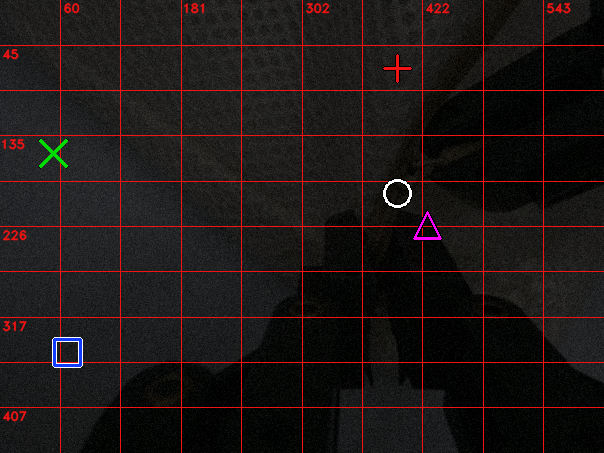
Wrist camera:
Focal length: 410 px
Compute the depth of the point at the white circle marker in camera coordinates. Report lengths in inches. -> roughly 3.7 inches
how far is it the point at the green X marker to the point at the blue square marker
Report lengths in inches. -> roughly 2.6 inches
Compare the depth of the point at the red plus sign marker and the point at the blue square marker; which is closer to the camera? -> the point at the red plus sign marker
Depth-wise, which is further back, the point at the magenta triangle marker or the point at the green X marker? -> the point at the green X marker
